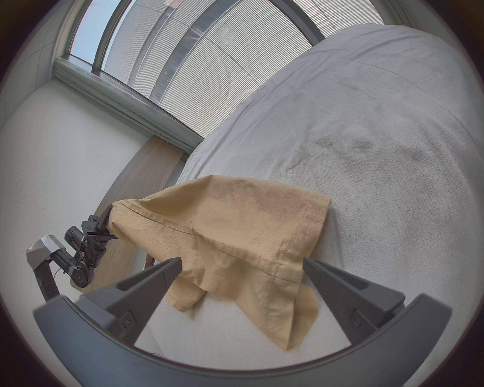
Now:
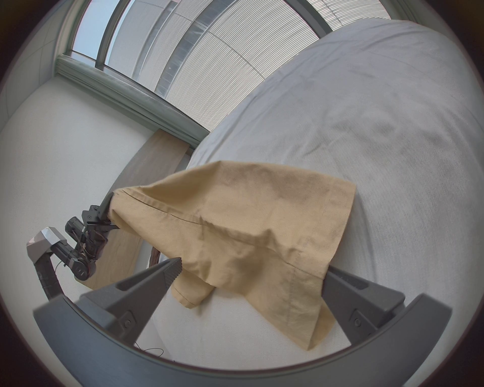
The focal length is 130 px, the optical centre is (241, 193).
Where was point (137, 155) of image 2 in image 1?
[132, 161]
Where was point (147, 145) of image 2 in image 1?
[141, 152]
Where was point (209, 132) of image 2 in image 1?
[203, 139]
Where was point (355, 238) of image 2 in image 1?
[327, 249]
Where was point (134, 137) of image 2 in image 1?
[129, 143]
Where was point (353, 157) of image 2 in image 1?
[331, 173]
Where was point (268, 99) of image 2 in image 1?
[259, 109]
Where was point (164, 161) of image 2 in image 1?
[159, 168]
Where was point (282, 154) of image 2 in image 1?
[268, 168]
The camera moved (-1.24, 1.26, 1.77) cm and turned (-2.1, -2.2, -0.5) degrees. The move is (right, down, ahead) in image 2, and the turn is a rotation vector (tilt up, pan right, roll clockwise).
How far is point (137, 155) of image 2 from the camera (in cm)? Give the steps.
Same point in image 1: (132, 161)
Lens distortion: too large to triangulate
Estimated depth ≈ 93.8 cm
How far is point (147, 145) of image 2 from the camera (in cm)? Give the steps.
Same point in image 1: (141, 152)
Lens distortion: too large to triangulate
Estimated depth ≈ 102.9 cm
